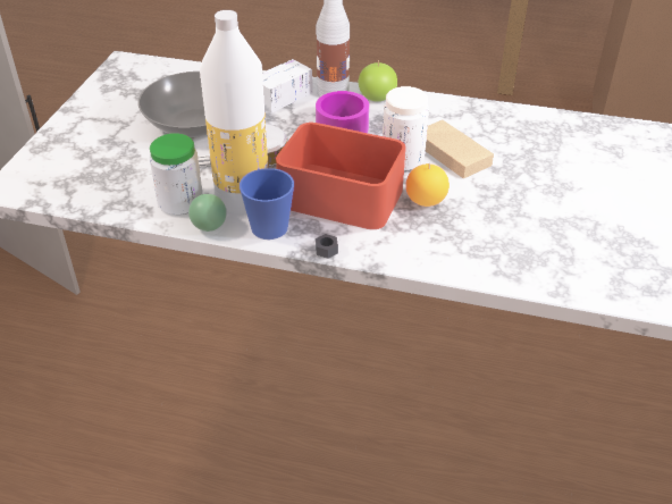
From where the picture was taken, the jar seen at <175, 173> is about 1.2 m away.
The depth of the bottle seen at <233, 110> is 1.1 m.
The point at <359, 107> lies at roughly 1.5 m from the camera.
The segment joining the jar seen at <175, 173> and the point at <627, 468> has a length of 1.4 m.
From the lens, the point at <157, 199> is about 1.3 m away.
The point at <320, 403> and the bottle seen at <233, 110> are 1.2 m apart.
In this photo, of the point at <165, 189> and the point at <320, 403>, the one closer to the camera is the point at <165, 189>.
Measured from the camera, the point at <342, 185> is 1.2 m away.
